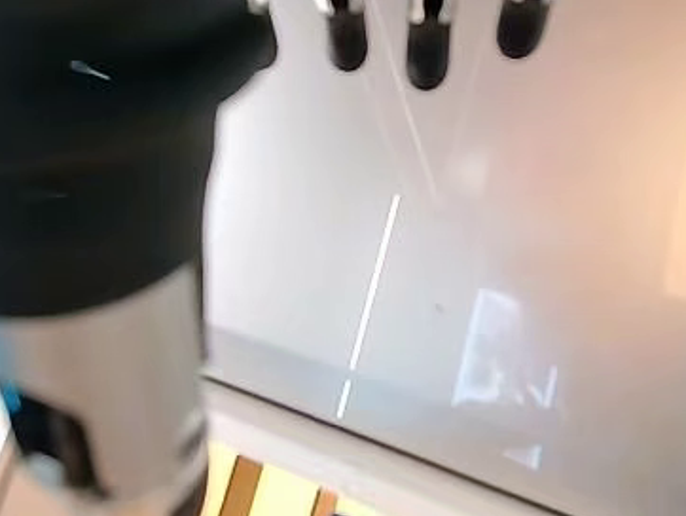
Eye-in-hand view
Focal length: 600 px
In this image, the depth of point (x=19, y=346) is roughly 2.8 inches.
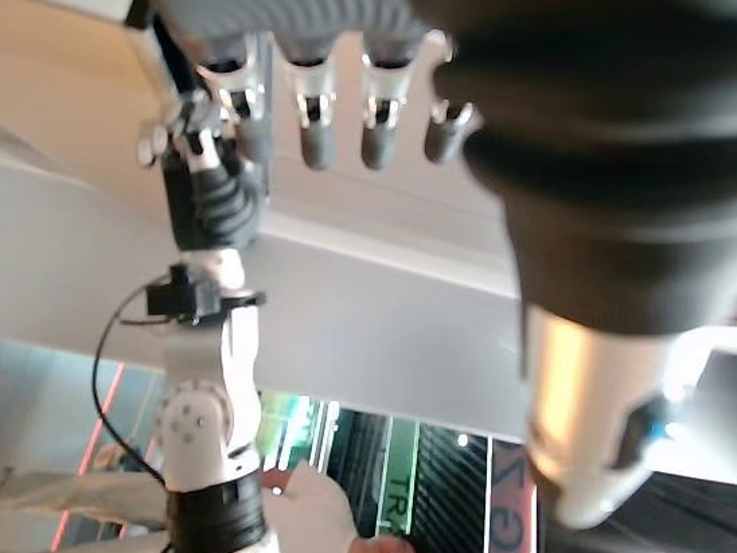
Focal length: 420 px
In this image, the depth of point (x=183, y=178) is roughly 11.0 inches.
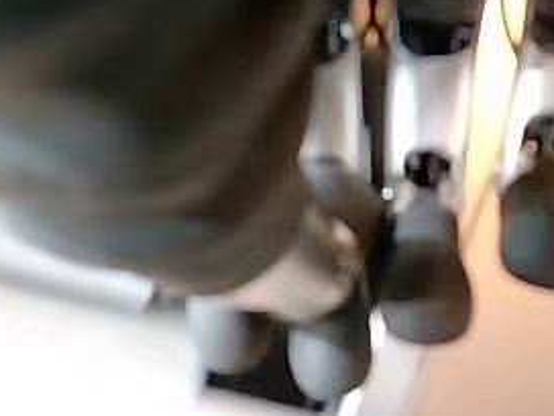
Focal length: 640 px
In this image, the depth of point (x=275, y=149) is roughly 2.8 inches.
